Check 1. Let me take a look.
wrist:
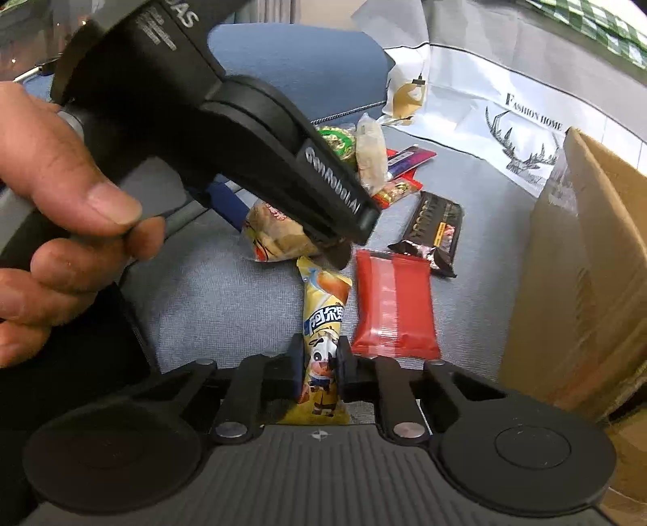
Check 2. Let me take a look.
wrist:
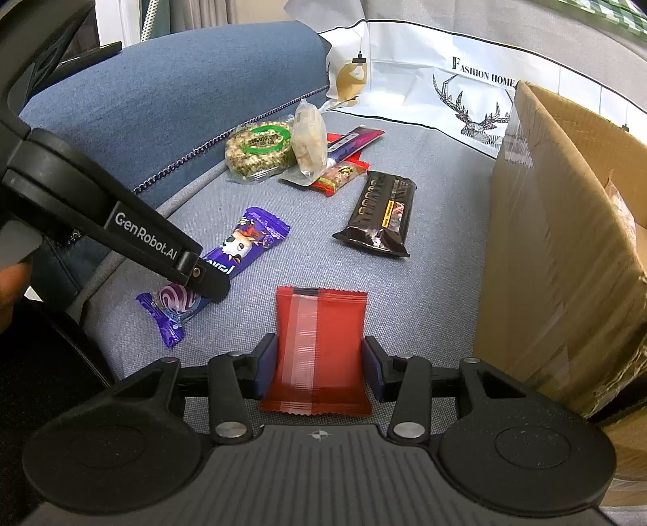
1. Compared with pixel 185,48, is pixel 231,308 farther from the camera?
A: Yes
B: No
B: No
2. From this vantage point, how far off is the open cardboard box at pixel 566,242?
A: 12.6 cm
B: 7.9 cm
B: 7.9 cm
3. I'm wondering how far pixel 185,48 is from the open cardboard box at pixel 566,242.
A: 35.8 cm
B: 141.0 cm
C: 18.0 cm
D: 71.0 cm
A: 35.8 cm
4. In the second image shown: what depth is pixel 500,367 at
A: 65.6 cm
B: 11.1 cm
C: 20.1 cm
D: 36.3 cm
B: 11.1 cm
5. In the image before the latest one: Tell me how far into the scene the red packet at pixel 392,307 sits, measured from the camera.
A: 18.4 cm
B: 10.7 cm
A: 18.4 cm
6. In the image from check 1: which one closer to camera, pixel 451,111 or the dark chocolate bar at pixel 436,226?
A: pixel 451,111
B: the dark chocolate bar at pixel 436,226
B: the dark chocolate bar at pixel 436,226
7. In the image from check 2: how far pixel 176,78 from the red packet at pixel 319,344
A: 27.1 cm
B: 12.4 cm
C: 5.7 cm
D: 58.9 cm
A: 27.1 cm
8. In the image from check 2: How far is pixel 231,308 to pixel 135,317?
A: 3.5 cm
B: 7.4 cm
B: 7.4 cm
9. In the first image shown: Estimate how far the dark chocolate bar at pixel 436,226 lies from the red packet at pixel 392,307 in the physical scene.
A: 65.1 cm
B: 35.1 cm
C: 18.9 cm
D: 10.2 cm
D: 10.2 cm
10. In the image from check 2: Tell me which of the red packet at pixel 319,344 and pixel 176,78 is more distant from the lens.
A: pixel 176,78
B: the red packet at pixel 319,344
A: pixel 176,78
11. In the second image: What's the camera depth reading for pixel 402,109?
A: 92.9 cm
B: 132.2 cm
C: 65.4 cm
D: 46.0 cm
D: 46.0 cm
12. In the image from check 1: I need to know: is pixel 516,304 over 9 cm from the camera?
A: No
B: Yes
B: Yes
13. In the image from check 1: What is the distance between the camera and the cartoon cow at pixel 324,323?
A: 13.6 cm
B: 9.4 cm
A: 13.6 cm
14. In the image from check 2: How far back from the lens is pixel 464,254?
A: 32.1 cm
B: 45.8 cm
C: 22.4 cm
C: 22.4 cm
